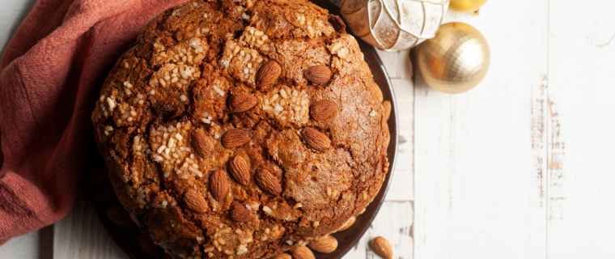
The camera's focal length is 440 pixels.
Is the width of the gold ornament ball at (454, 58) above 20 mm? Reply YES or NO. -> YES
